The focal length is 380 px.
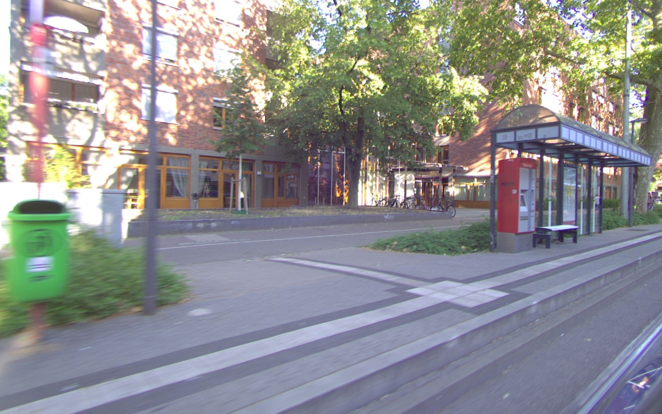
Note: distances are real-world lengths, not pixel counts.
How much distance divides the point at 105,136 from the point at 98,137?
0.29 meters

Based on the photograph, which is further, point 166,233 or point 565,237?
point 166,233

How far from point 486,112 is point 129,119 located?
30.1m

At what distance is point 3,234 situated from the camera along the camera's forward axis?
5.30m

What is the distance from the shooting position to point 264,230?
1264 centimetres

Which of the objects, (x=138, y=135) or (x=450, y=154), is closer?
(x=138, y=135)

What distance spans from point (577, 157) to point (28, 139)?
21315 millimetres

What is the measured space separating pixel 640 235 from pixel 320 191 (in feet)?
71.3

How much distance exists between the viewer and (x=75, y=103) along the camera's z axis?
1770 cm

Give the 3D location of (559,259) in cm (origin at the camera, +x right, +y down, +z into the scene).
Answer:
(412, 91, 672)

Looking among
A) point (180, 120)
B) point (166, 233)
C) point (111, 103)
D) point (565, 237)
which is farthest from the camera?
point (180, 120)

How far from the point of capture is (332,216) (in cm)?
1535

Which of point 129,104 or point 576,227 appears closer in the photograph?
point 576,227

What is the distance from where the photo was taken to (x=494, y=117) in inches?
1335

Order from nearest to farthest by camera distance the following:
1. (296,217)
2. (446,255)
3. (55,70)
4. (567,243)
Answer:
(55,70) < (446,255) < (567,243) < (296,217)

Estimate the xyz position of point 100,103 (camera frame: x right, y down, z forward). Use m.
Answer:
(-11.99, -5.16, 19.61)

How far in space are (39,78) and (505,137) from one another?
7.66m

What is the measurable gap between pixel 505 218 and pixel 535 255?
102cm

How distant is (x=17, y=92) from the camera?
17.7m

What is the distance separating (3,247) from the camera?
530 cm

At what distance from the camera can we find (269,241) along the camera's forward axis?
33.8 ft

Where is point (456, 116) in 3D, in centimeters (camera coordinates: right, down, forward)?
(712, -494, 2110)

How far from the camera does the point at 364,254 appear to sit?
7833 millimetres
